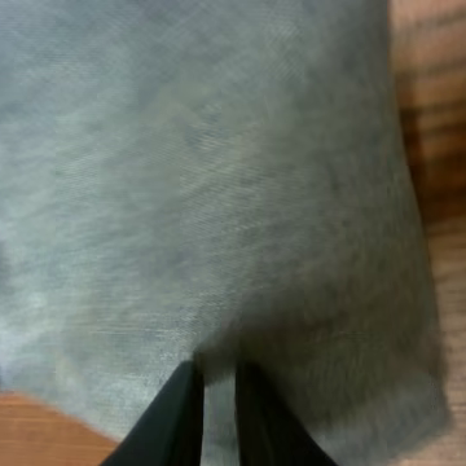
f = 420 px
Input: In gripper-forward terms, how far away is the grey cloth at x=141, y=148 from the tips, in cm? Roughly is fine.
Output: 5 cm
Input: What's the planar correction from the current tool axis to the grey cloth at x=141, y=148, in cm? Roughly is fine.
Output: left 2 cm and up 4 cm
